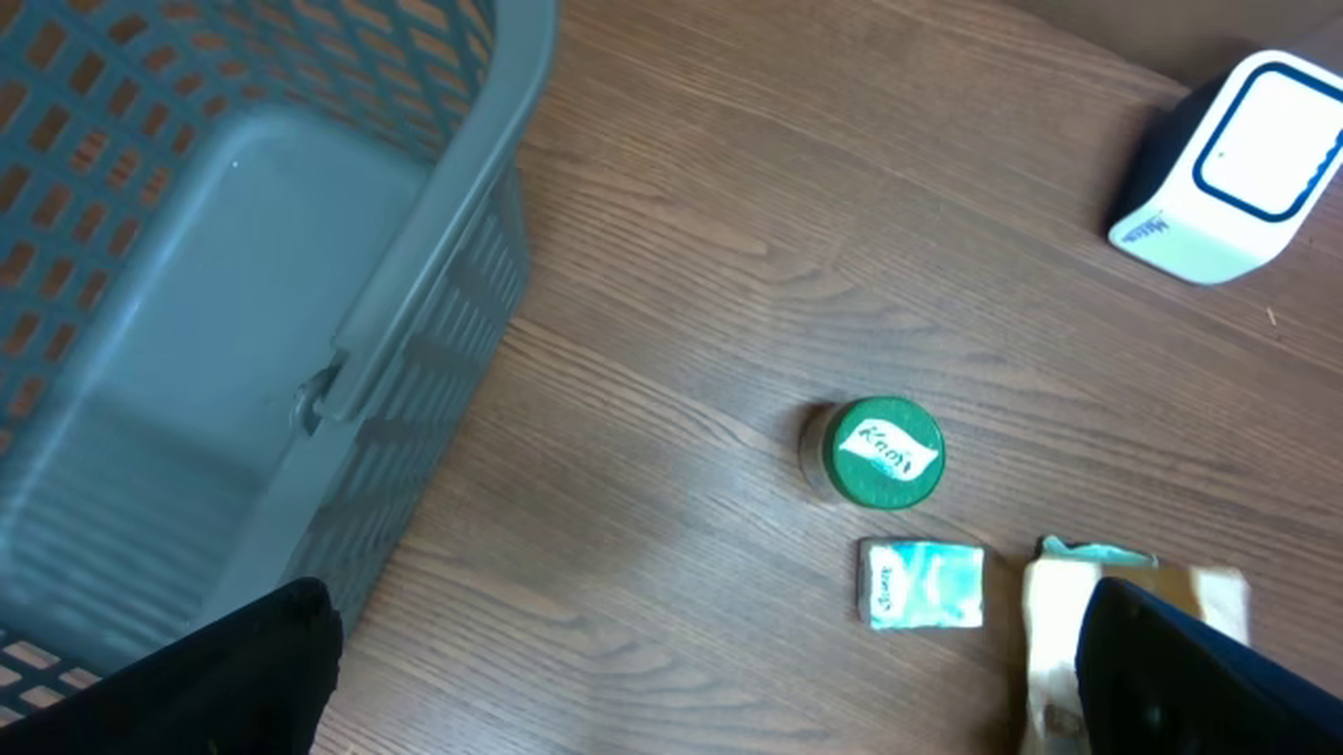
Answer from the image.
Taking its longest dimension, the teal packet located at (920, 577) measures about 7.7 cm.
